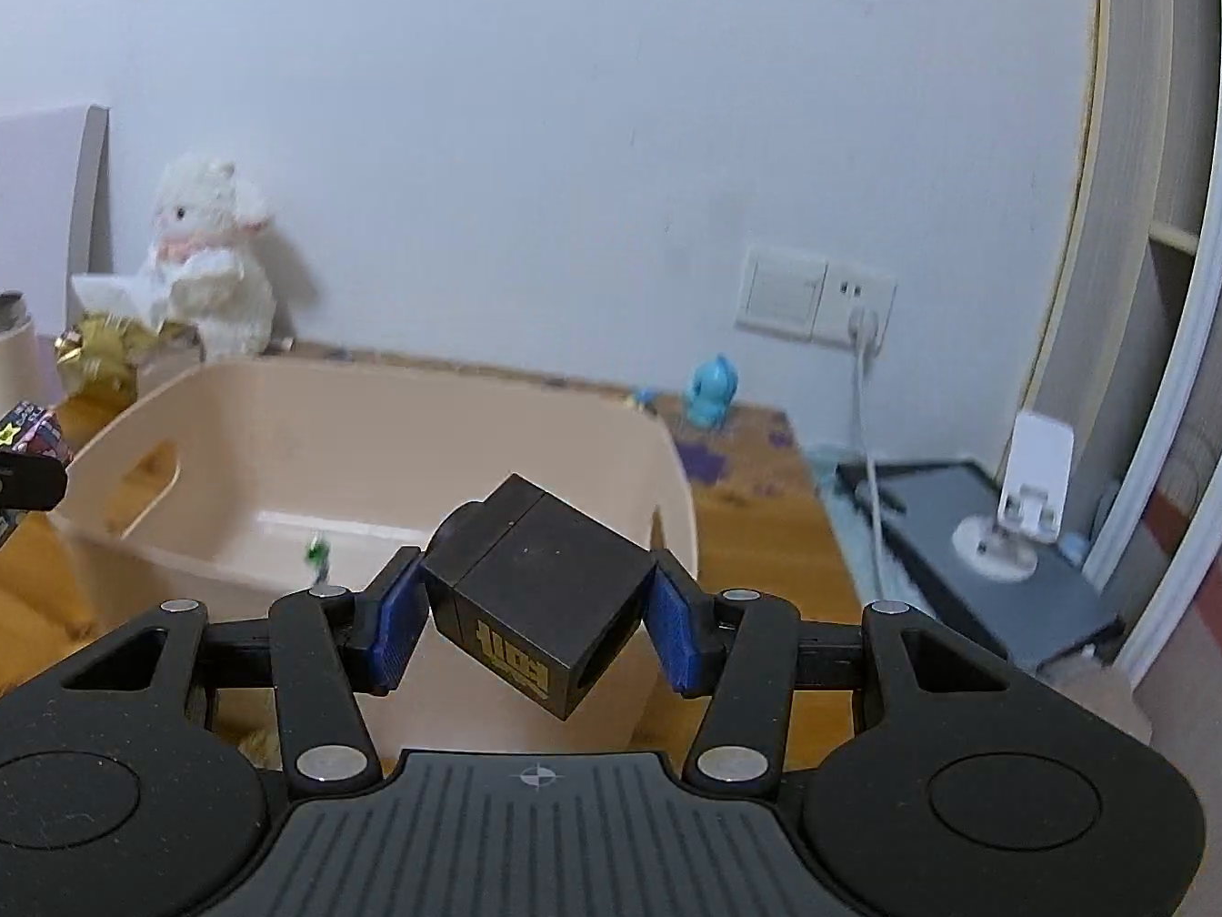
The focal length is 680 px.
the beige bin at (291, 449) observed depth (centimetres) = 43
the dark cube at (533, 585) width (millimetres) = 40
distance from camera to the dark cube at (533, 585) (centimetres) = 12
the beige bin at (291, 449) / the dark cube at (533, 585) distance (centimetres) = 35
